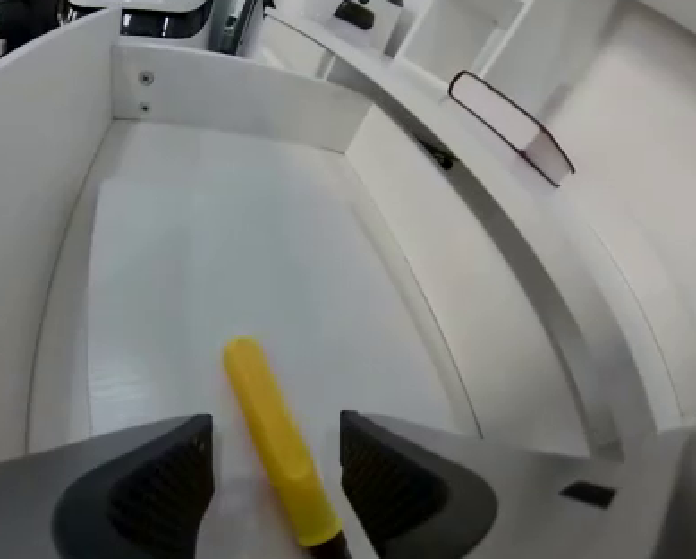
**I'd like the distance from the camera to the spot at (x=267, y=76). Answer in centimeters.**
About 22.9 centimetres

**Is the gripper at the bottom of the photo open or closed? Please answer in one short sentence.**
The gripper is open.

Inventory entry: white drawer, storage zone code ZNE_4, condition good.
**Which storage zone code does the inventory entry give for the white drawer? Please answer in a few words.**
Storage zone code ZNE_4

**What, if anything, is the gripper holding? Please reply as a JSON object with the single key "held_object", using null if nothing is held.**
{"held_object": null}

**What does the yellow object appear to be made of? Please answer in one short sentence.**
It appears to be made of plastic.

